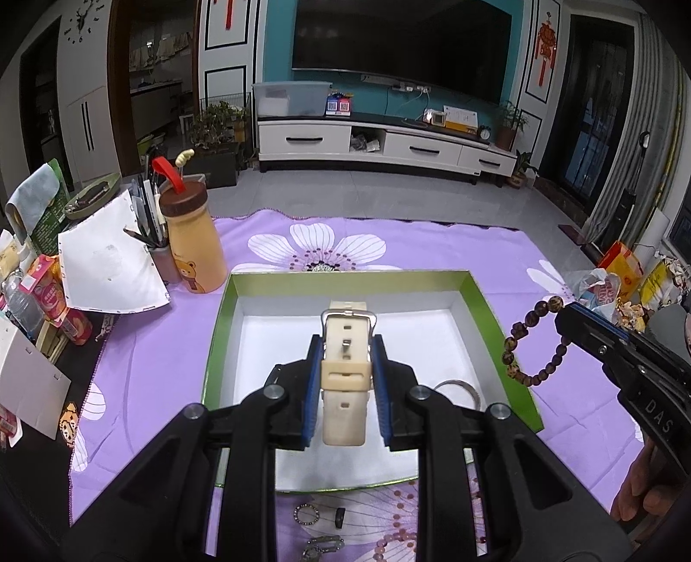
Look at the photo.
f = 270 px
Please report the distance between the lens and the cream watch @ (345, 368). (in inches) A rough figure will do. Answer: about 4 in
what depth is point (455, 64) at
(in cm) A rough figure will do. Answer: about 141 cm
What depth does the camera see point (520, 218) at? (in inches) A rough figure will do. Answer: about 64 in
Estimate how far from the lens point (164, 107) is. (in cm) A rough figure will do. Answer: about 225 cm
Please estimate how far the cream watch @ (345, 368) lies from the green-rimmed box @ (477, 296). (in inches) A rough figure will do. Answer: about 9 in
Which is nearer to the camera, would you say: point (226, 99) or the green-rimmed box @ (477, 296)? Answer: the green-rimmed box @ (477, 296)
